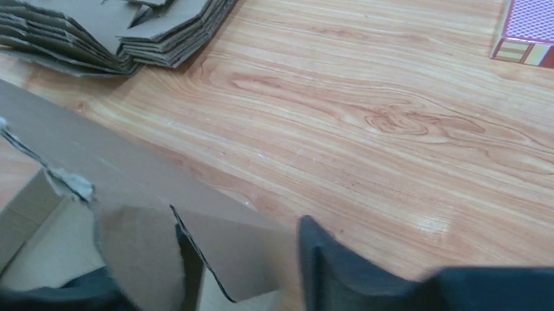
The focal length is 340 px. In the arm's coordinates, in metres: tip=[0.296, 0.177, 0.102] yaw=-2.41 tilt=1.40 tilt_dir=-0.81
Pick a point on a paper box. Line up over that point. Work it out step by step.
Paper box: pixel (553, 22)
Going straight down, the gripper lands at: (282, 268)
Gap right in the image ≈ 0.209 m
Gap up in the image ≈ 0.163 m
Image right, in the arm's axes = (cos(yaw), sin(yaw)) = (cos(-2.41), sin(-2.41)) = (-0.744, -0.668)
Image up, in the arm's axes = (-sin(yaw), cos(yaw)) = (0.668, -0.744)
Move = gap right * image right + gap up * image up = 0.209 * (-0.744, -0.668) + 0.163 * (0.668, -0.744) = (-0.047, -0.261) m
Goal = tip + move = (0.296, 0.177) + (-0.047, -0.261) = (0.249, -0.084) m
Distance to move = sqrt((-0.047)^2 + (-0.261)^2) = 0.265 m
Lined up before moving (within 0.02 m)? 0.265 >= 0.02, so no
